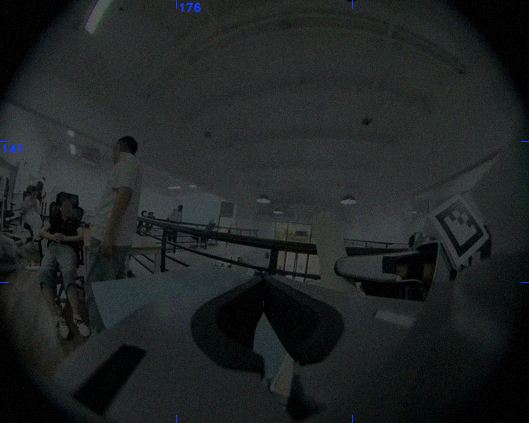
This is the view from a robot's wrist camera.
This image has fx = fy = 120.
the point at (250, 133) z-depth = 3.12 meters
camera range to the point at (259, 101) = 2.13 meters
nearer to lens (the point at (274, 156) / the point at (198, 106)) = the point at (198, 106)
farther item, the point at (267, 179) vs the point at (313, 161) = the point at (267, 179)
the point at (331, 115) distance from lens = 2.19 meters
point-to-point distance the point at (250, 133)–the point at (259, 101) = 1.04 meters
